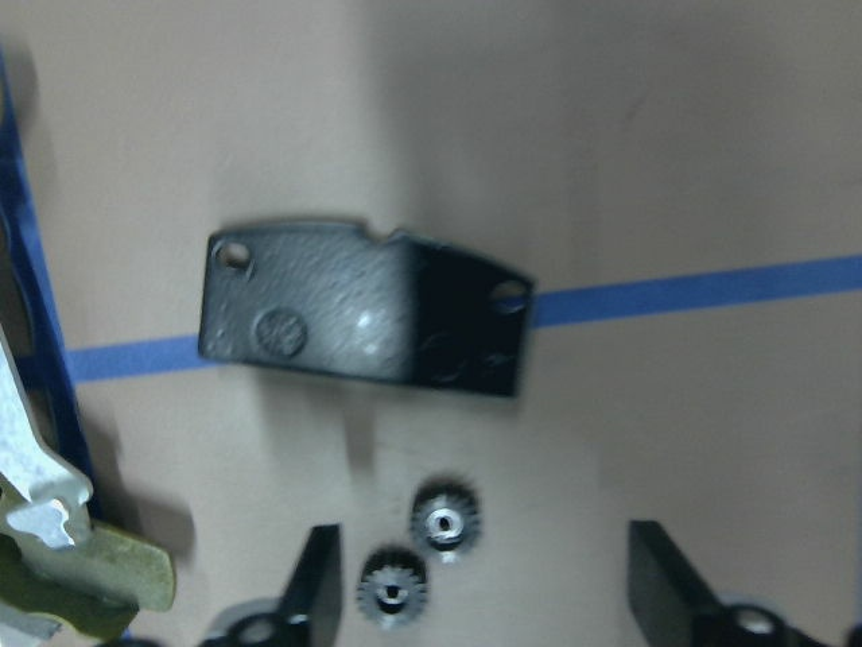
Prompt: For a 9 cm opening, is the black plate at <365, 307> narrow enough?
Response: yes

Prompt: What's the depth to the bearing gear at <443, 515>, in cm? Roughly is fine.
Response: Approximately 19 cm.

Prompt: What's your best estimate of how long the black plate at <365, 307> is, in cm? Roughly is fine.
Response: That's around 9 cm.

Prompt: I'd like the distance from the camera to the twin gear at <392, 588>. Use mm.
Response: About 191 mm.

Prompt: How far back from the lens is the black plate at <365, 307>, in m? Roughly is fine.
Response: It's roughly 0.17 m from the lens.

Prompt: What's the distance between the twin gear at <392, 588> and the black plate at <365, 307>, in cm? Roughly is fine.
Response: ~9 cm

